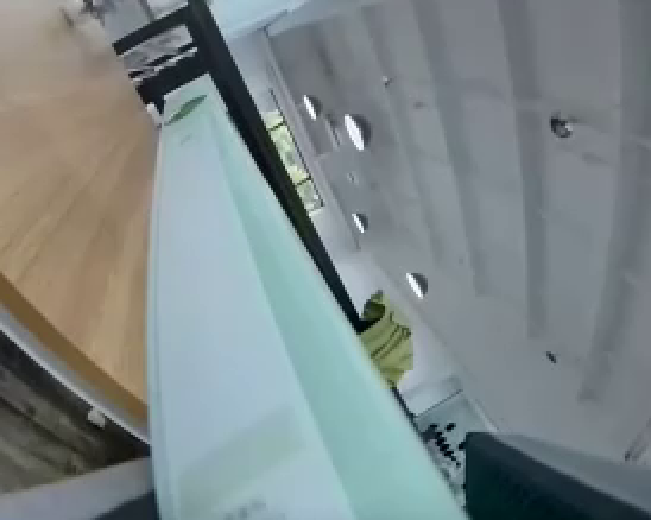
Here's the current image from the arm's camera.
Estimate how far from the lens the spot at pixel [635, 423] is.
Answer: 120.5 in
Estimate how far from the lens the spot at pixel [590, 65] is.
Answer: 82.0 in
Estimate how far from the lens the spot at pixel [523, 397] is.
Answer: 198.0 in
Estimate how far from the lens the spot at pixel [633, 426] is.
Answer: 122.5 in
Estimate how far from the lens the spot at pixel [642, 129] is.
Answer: 75.3 in
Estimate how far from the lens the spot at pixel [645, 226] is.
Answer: 87.2 in
